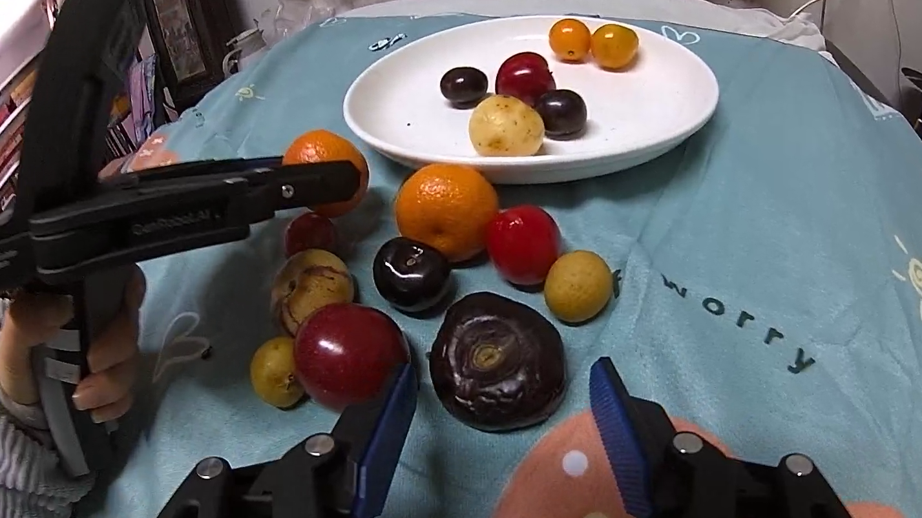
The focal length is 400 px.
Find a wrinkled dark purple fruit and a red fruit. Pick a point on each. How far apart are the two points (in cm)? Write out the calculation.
Wrinkled dark purple fruit: pixel (499, 379), depth: about 11.7 cm
Red fruit: pixel (524, 244), depth: about 15.3 cm
Gap in the image plane: about 4.4 cm
Depth gap = 15.3 - 11.7 = 3.6 cm
Distance = sqrt(gap in the image plane^2 + depth gap^2) = sqrt(4.4^2 + 3.6^2) = 5.7 cm
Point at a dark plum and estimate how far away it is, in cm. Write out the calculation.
Pixel: (411, 275)
Edges: (399, 311), (420, 242)
Apparent span = sqrt((420 - 399)^2 + (311 - 242)^2) = 72 px
Real span: about 2.8 cm
Distance = focal length * real span / apparent span = 400 * 2.8 / 72 = 15.6 cm
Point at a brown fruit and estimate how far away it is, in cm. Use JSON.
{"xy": [310, 286], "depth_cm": 14.8}
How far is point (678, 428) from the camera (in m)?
0.114
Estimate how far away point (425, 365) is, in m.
0.144
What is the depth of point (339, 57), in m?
0.413
